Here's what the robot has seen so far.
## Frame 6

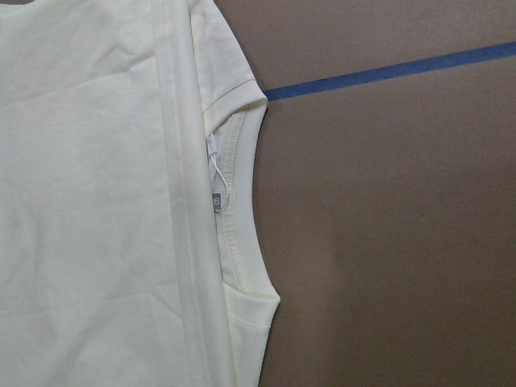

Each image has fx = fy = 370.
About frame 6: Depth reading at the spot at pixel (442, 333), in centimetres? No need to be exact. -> about 26 cm
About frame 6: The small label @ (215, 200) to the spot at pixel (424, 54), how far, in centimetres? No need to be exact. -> about 20 cm
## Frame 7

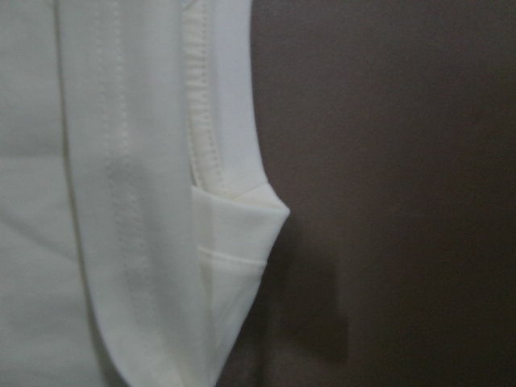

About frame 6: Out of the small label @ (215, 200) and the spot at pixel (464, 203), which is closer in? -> the spot at pixel (464, 203)
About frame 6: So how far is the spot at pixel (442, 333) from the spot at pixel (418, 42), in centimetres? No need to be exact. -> about 21 cm
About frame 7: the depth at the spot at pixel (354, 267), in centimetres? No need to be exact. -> about 17 cm
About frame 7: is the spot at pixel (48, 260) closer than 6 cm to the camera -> nope
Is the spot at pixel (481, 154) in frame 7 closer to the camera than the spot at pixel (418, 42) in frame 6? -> yep
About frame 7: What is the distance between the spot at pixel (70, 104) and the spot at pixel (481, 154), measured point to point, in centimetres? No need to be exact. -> about 19 cm
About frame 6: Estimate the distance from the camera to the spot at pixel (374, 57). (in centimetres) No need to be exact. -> about 29 cm
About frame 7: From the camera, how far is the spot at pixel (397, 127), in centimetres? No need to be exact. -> about 17 cm
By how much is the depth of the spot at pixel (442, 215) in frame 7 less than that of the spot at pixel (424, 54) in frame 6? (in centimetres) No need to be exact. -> 9 cm
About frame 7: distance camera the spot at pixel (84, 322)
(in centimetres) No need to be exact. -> about 13 cm
